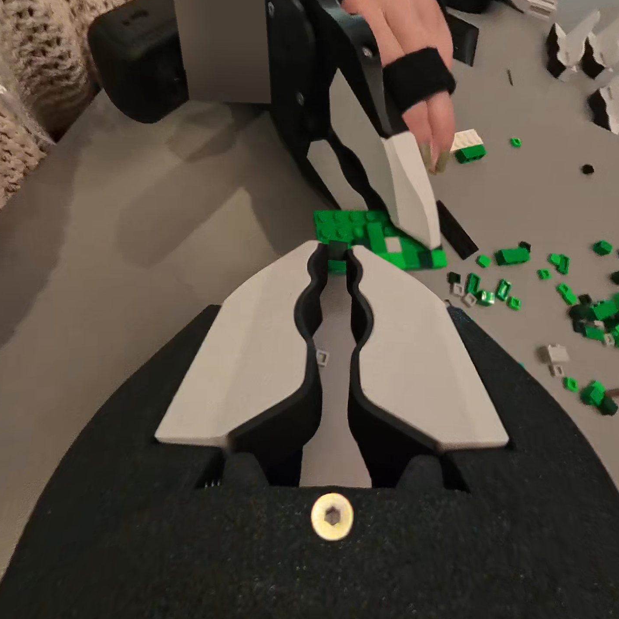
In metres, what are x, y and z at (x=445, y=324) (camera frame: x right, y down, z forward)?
(0.035, 0.003, 0.087)

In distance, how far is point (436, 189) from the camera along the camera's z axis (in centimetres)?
26.1

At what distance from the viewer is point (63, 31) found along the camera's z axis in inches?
7.97

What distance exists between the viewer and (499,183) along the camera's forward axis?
276 millimetres

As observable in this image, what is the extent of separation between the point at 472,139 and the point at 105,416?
323 mm

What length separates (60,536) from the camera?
5.7 cm

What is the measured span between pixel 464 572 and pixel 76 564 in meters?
0.049

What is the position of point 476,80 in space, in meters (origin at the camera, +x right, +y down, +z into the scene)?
(0.167, -0.228, 0.311)

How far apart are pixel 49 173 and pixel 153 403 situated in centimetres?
20.2

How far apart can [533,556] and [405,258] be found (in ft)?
0.426

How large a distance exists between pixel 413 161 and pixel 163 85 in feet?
0.395

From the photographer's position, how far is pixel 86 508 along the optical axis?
0.060 m

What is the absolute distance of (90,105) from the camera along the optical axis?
225 millimetres

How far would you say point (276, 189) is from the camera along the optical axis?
0.233 m

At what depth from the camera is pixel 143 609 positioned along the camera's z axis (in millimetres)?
47

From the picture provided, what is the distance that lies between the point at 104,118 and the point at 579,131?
16.72 inches

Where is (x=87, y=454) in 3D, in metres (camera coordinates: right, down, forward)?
(-0.037, 0.024, 0.067)

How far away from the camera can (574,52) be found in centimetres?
36.9
